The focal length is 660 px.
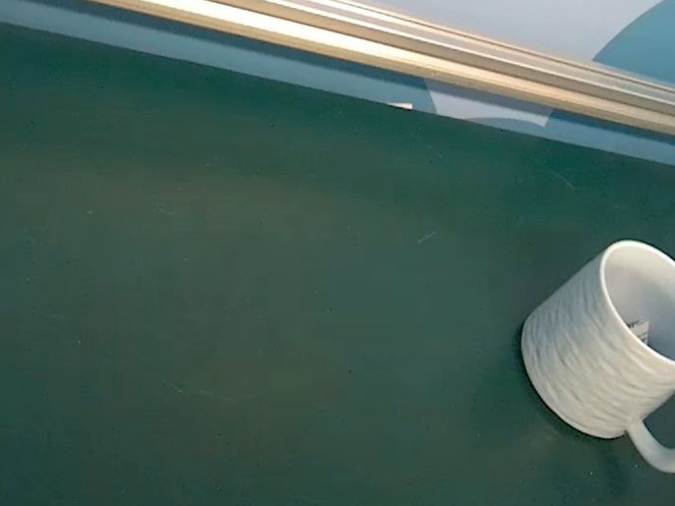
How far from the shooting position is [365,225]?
18.44 inches

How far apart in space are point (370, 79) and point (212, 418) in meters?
0.30

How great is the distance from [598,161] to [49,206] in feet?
1.58

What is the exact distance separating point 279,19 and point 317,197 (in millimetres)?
112

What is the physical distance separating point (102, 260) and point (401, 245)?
0.20m

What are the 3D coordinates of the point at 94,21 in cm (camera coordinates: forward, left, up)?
(46.9, 16.2, 14.3)

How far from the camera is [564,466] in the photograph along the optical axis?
0.41m

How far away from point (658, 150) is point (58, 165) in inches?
21.88

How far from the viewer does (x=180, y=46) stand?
492mm

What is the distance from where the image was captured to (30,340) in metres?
0.34

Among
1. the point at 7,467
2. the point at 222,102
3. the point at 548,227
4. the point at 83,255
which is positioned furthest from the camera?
the point at 548,227

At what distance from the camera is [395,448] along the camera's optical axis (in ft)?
1.23

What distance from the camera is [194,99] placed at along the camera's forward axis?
0.48m

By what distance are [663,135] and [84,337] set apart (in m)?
0.56

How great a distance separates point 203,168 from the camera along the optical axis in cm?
44.6

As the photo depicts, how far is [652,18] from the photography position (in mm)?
557

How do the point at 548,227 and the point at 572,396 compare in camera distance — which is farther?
the point at 548,227

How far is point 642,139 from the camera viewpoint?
64.4 centimetres

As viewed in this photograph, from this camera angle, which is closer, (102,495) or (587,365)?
(102,495)

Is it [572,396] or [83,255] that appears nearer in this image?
[83,255]

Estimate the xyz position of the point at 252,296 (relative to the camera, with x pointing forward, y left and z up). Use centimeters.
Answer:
(40.1, 5.0, -2.7)

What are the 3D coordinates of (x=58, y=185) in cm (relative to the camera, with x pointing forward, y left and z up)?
(40.1, 16.1, 3.5)

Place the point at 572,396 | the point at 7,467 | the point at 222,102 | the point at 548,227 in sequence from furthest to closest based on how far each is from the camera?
the point at 548,227 > the point at 222,102 > the point at 572,396 > the point at 7,467
